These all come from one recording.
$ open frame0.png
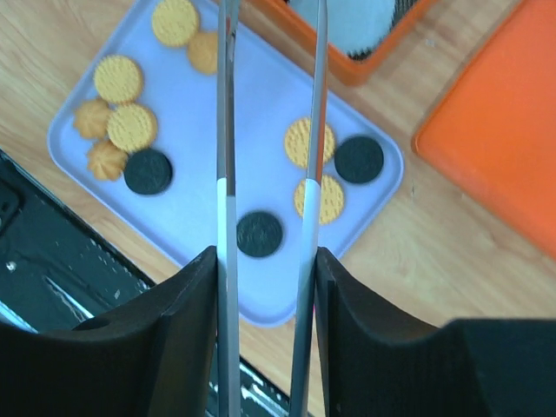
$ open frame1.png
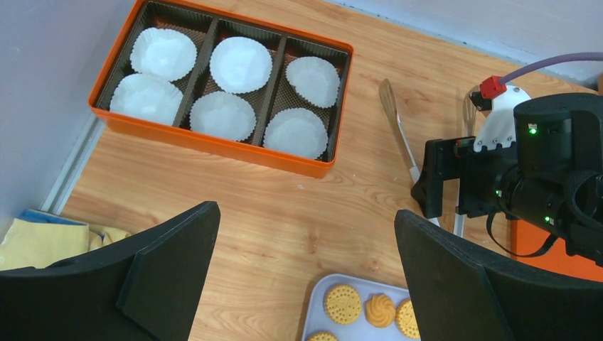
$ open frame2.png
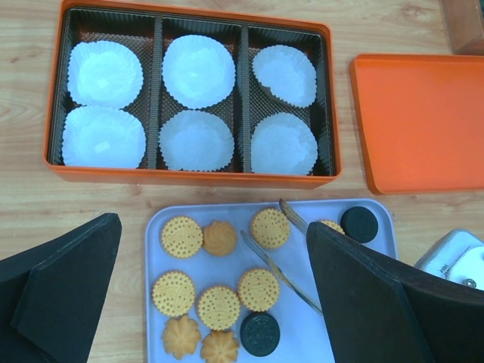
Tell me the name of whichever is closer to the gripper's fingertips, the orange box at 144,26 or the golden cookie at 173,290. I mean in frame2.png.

the golden cookie

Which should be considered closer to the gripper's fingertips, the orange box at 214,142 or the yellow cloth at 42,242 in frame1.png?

the orange box

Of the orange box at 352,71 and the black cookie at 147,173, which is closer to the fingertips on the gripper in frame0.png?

the orange box

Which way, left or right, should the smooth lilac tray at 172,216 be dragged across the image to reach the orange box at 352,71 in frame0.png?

right

